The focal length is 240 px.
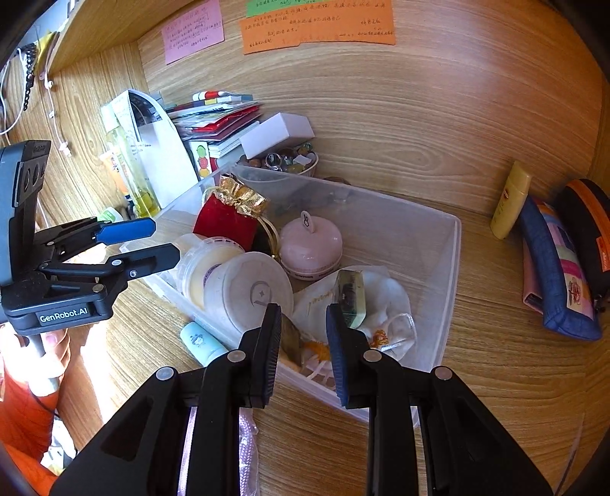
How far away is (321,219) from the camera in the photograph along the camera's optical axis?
219mm

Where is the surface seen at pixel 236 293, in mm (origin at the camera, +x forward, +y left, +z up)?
(148, 42, -26)

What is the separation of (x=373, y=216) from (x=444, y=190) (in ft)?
0.532

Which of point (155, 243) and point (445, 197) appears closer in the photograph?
point (155, 243)

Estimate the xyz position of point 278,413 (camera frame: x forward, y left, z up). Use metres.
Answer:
(0.144, 0.017, -0.117)

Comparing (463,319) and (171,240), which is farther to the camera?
(171,240)

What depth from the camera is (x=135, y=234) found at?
0.172 m

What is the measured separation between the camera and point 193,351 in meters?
0.173

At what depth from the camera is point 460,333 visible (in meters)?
0.165

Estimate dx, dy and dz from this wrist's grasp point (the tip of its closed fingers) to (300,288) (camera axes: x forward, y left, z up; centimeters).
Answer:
(8.5, 0.1, 0.5)

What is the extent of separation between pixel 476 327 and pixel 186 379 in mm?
225

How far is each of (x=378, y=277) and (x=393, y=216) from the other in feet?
0.217

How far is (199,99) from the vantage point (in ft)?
0.994

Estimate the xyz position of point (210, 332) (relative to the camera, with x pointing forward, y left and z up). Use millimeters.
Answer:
(186, 79, -68)

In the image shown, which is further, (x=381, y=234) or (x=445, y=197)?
(x=445, y=197)

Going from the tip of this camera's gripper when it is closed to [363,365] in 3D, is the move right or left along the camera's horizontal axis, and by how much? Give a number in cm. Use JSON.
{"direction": "right", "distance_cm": 2.0}

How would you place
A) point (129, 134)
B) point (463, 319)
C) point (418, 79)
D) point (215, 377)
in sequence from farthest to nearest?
point (129, 134) → point (418, 79) → point (463, 319) → point (215, 377)

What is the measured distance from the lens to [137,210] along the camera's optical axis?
12.91 inches

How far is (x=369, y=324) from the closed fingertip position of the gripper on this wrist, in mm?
39

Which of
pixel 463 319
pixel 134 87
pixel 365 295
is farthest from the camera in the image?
pixel 134 87

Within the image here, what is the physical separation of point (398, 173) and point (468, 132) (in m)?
0.118

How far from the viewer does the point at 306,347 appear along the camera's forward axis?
14.8 centimetres

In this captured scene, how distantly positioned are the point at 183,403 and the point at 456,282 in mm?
151

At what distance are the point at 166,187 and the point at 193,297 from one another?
0.249 meters

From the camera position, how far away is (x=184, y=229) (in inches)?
9.20

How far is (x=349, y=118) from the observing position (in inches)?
10.62

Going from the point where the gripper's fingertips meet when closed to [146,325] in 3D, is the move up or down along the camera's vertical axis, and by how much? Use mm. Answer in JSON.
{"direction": "down", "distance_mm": 40}
